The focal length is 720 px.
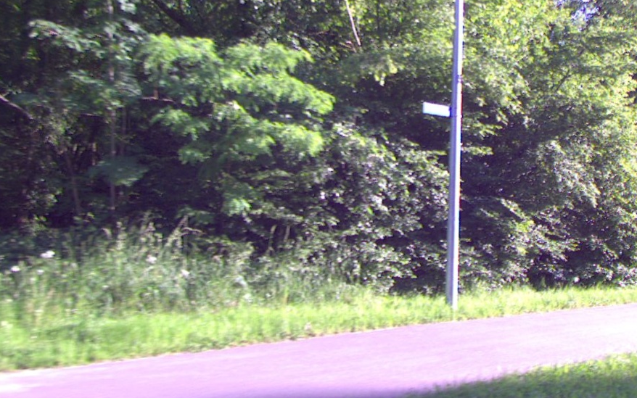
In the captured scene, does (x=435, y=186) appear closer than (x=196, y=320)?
No

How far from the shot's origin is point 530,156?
13.6 metres

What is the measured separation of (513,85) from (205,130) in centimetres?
544

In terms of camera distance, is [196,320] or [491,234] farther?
[491,234]

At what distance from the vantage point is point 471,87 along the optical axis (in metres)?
13.7

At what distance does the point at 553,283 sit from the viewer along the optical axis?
14548mm

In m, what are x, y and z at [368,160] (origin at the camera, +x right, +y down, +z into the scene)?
(0.80, -0.58, 11.43)

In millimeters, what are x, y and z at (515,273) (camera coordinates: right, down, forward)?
(3875, 1410, 13967)

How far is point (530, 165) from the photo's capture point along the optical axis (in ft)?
44.9

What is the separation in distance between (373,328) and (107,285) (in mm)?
3580

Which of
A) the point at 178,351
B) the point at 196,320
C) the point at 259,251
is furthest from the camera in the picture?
the point at 259,251

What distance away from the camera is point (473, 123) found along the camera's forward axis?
13104 mm

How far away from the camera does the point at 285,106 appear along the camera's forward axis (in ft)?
38.0

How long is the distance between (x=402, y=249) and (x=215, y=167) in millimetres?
3610

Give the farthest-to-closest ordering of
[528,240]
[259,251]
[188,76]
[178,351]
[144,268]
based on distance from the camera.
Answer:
[528,240] > [259,251] > [144,268] > [188,76] > [178,351]

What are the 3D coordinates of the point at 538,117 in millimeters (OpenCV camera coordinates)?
(4364, -1557, 14153)

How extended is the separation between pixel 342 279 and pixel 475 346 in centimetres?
489

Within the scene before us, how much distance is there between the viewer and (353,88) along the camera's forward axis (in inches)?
554

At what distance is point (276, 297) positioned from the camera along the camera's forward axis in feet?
34.7

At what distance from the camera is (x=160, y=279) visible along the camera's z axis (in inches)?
379

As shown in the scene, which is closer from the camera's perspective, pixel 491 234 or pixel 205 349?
pixel 205 349

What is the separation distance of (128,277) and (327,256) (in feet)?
11.3

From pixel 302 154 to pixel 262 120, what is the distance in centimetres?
146
